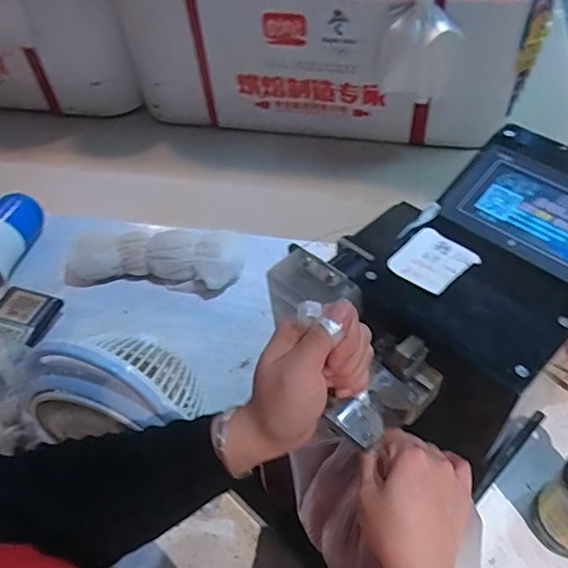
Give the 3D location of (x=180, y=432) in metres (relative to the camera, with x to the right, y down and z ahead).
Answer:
(-0.079, 0.114, 0.394)

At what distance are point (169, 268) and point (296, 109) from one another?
167.8 centimetres

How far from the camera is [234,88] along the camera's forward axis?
239.5cm

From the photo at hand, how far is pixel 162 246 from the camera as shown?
93.2 cm

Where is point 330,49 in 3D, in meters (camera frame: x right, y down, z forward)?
(0.185, -0.877, 2.129)

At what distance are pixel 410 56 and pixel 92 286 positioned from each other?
5.098 feet

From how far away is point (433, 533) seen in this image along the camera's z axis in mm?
324

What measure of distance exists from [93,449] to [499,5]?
81.20 inches

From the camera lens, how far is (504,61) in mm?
2044

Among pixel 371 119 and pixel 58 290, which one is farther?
pixel 371 119

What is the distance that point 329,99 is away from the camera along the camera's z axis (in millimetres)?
2310

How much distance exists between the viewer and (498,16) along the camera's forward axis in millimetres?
1942

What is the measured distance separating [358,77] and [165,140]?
1.06 metres

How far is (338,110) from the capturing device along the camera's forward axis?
92.97 inches

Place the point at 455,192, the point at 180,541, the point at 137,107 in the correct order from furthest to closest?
the point at 137,107
the point at 180,541
the point at 455,192

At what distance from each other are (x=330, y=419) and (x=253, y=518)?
0.36 metres

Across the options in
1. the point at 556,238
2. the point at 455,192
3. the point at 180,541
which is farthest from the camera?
the point at 180,541

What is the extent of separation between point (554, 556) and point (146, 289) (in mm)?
750

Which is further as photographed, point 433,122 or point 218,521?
point 433,122

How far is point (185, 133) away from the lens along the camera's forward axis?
2.71 metres

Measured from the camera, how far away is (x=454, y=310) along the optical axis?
385 millimetres

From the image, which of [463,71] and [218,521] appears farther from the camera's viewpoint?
[463,71]

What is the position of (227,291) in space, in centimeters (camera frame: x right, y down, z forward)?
(-9.7, 1.9, 93.6)
